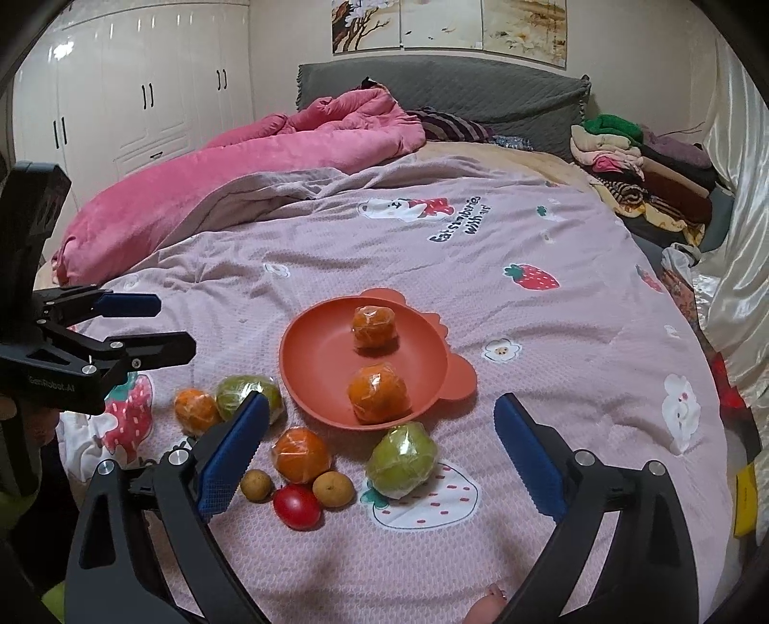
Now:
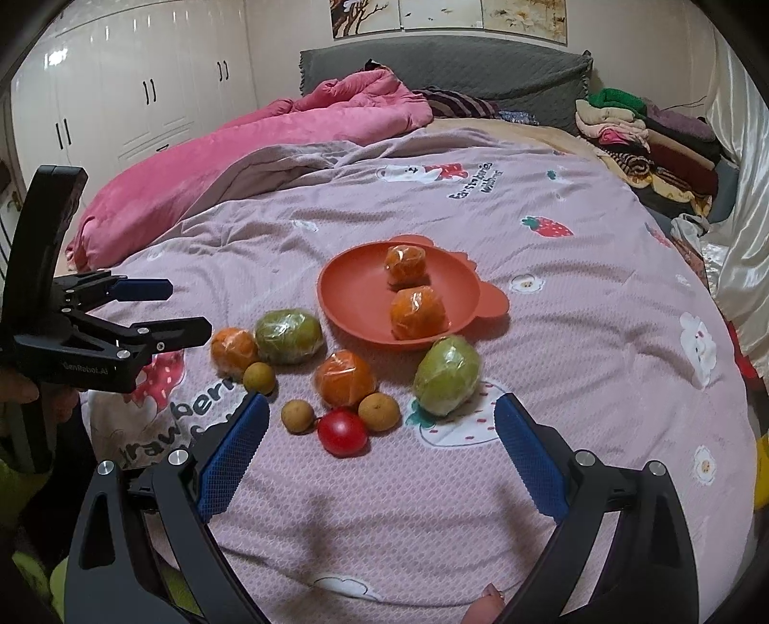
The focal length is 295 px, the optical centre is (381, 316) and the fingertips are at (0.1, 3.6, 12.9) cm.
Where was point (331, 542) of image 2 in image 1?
[284, 607]
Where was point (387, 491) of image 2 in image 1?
[336, 567]
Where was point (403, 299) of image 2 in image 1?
[361, 381]
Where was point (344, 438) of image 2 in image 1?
[297, 514]
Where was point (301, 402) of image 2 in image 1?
[258, 474]
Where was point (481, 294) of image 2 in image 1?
[448, 368]
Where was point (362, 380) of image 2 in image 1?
[316, 461]
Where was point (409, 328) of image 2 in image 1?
[366, 411]
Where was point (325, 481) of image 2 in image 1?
[279, 551]
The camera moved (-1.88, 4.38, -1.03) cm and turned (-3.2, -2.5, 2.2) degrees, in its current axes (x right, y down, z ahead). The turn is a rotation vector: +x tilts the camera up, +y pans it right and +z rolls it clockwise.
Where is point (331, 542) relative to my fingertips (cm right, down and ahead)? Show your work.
Same point in image 1: (284, 607)
Lens distortion: too large to triangulate
Depth by eye ≈ 12.1 cm
Right of the camera ≈ -2.7 cm
Down from the camera ≈ 12.0 cm
Offset = (right, down, depth) - fingertips = (-2.7, 12.0, 12.1) - (0.1, 3.6, 12.9) = (-2.8, 8.4, -0.8) cm
Would the fingertips close on that exact spot? no
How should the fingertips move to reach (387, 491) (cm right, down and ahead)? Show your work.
Same point in image 1: (336, 567)
Lens distortion: too large to triangulate
Depth by eye ≈ 14.4 cm
Right of the camera ≈ 0.3 cm
Down from the camera ≈ 9.8 cm
Offset = (right, down, depth) - fingertips = (0.3, 9.8, 14.4) - (0.1, 3.6, 12.9) = (0.2, 6.2, 1.5) cm
Would the fingertips close on that exact spot? no
